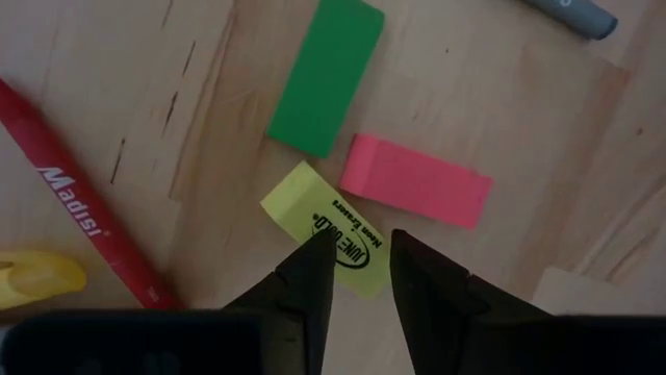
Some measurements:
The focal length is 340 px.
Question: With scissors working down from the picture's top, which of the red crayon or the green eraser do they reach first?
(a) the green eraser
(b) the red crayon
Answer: (a) the green eraser

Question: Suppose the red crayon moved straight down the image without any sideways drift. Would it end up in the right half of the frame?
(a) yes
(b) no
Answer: (b) no

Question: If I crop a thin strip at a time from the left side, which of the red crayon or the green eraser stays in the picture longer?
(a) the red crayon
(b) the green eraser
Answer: (b) the green eraser

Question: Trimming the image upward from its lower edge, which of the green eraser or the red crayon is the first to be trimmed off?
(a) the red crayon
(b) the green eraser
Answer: (a) the red crayon

